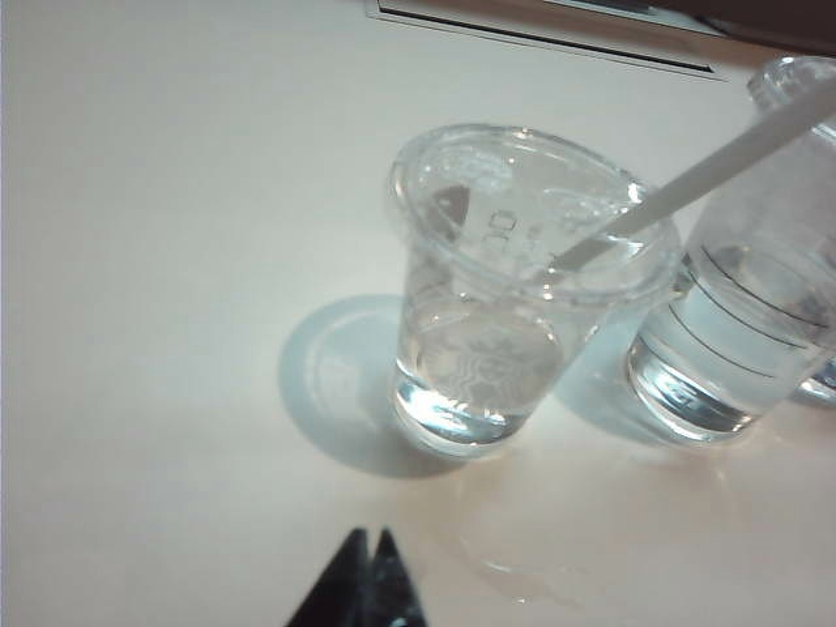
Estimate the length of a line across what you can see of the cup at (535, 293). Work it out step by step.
Actual size: about 10.0 cm
Edges: (531, 129), (538, 402)
Apparent size = sqrt((538 - 531)^2 + (402 - 129)^2) = 273 px
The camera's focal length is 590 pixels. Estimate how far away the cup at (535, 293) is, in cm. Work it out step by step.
Distance = focal length * actual size / apparent size = 590 * 10.0 / 273 = 21.6 cm
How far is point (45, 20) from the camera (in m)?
0.435
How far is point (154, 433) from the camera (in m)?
0.225
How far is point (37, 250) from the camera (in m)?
0.277
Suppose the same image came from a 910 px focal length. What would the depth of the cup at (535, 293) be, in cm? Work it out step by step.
Distance = focal length * actual size / apparent size = 910 * 10.0 / 273 = 33.3 cm
